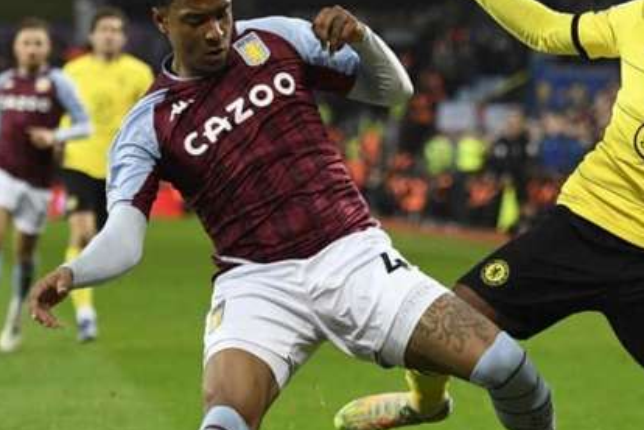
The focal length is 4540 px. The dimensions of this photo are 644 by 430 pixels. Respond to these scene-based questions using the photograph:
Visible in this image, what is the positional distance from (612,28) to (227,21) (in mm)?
2221

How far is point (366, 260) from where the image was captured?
47.5ft

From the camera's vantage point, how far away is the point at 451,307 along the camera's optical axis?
47.4 ft

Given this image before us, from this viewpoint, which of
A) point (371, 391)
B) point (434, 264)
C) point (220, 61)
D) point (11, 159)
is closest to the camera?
point (220, 61)

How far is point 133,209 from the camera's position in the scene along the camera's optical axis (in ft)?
46.7

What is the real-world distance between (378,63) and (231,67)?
22.5 inches

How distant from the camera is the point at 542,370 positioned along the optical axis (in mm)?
30636

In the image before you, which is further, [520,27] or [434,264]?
[434,264]

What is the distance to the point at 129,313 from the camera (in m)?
39.7

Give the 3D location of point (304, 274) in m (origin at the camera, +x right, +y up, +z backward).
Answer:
(-0.06, -0.19, -14.39)

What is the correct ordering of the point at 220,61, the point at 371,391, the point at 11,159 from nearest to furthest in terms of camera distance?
the point at 220,61, the point at 371,391, the point at 11,159

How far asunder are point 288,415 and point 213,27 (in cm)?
1165

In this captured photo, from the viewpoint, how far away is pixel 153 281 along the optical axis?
48204 mm

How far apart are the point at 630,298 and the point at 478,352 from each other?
1465 millimetres

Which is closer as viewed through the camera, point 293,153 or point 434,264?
point 293,153

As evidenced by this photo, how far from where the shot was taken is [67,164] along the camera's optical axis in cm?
3462

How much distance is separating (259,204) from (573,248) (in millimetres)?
1907

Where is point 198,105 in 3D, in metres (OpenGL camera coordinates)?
(-0.39, 0.35, -14.34)

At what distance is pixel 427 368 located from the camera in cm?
1448

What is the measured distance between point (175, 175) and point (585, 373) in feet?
52.7

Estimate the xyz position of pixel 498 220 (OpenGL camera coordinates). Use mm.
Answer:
(2884, -89, -74083)

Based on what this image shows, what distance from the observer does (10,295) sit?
44.1 metres

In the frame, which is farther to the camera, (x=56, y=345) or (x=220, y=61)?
(x=56, y=345)
